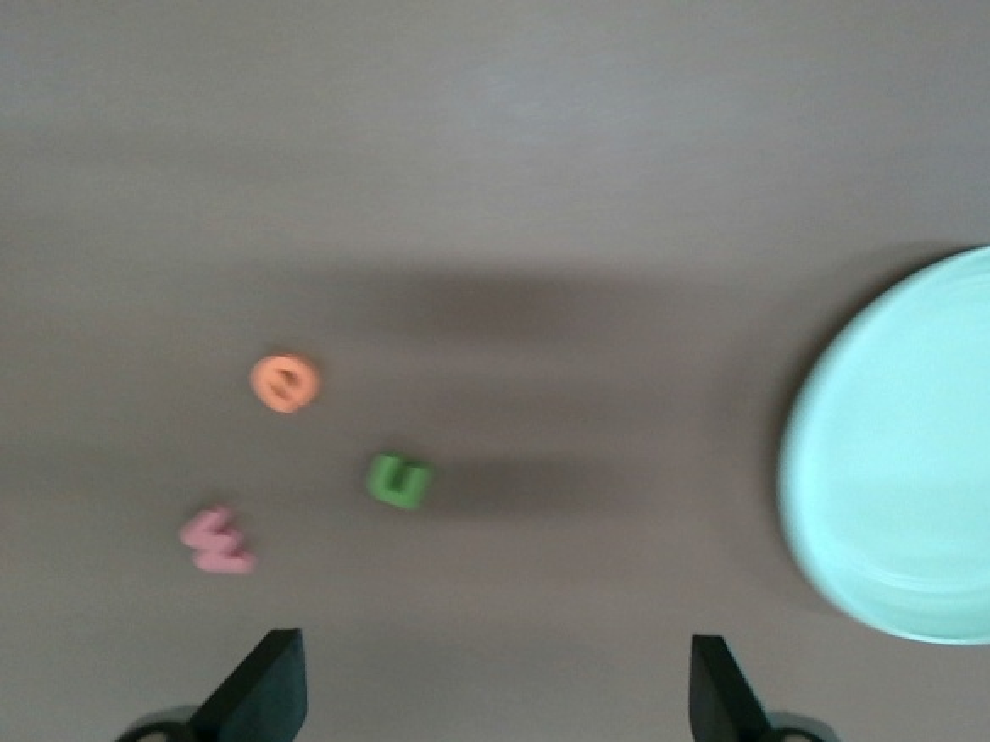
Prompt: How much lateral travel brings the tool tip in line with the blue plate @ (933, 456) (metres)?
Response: 0.200m to the right

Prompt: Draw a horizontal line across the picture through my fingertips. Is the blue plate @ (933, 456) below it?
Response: no

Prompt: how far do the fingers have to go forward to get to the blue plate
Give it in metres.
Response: 0.155m

